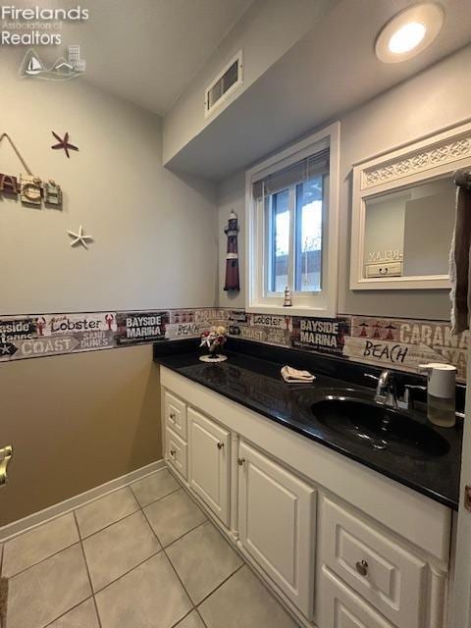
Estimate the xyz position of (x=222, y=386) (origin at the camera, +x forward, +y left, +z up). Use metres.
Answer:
(1.31, 0.07, -0.37)

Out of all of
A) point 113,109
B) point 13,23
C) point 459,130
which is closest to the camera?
point 459,130

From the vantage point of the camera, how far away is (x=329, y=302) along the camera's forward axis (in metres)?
1.42

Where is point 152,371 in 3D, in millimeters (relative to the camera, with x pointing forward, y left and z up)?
(1843, 605, -419)

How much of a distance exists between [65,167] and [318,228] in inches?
60.2

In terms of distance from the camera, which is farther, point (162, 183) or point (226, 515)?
point (162, 183)

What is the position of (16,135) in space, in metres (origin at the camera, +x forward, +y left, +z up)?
(1.32, 1.14, 0.93)

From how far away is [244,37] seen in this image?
1.13 m

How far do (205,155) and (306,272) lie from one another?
1.04 meters

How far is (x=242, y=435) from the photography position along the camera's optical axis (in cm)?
116

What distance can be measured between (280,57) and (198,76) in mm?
692

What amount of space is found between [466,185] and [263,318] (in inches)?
51.1

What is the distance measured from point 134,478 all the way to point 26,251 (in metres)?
1.61

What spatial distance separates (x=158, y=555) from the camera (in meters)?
1.26

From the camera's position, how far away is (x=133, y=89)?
5.16 feet

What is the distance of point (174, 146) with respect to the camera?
170cm

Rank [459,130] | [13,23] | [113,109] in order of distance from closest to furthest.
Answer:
1. [459,130]
2. [13,23]
3. [113,109]

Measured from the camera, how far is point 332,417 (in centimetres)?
115

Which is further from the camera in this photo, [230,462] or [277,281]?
[277,281]

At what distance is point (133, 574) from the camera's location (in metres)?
1.17

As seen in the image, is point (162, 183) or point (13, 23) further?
point (162, 183)

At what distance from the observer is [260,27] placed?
1.06 meters

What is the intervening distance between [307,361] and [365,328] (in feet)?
1.29
